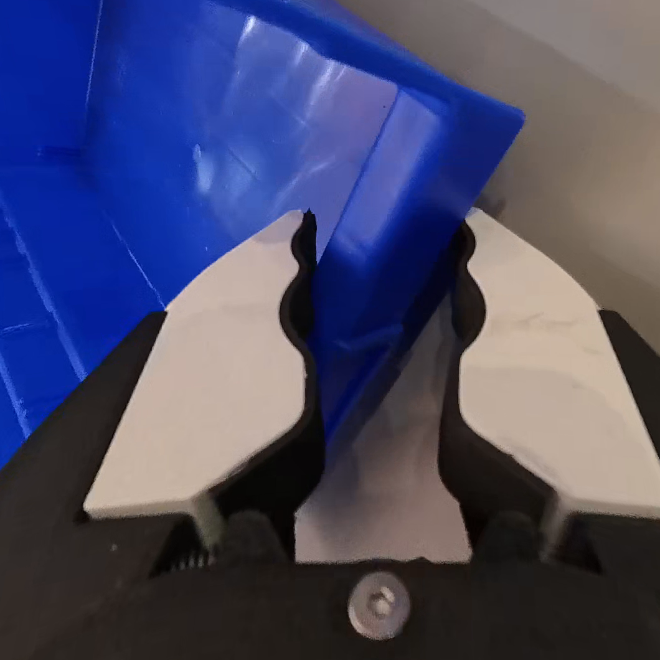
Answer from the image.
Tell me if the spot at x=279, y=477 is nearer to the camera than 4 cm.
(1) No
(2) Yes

(1) No

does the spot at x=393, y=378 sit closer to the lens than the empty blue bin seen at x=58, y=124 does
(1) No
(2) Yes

(2) Yes

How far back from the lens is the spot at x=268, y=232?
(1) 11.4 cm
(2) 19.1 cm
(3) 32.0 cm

(1) 11.4 cm

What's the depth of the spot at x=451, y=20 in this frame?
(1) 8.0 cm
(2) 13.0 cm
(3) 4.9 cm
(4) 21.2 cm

(2) 13.0 cm

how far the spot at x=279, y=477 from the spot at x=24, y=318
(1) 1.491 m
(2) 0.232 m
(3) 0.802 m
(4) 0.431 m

(2) 0.232 m

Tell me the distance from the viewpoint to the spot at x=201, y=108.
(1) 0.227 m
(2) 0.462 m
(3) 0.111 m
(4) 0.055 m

(1) 0.227 m

